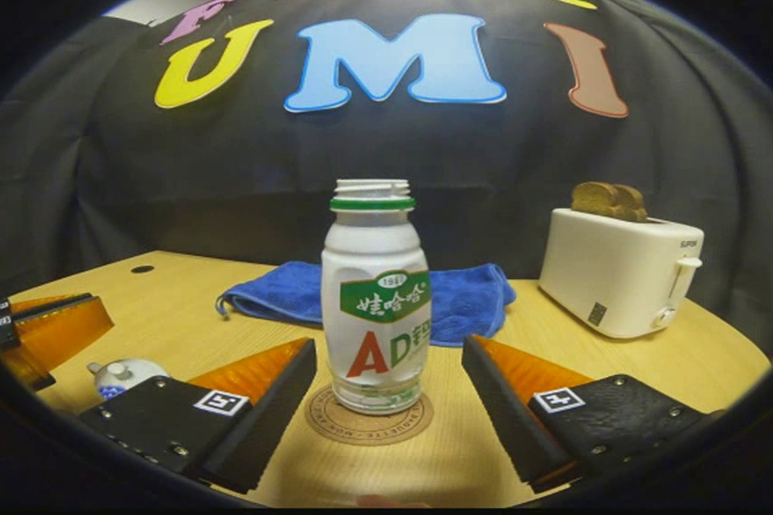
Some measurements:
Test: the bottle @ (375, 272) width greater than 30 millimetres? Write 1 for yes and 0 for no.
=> 1
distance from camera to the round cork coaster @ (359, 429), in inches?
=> Around 6.0 inches.
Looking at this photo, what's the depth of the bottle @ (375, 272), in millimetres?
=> Roughly 124 millimetres.
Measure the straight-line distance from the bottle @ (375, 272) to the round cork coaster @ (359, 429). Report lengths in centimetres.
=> Just about 13.2 centimetres.
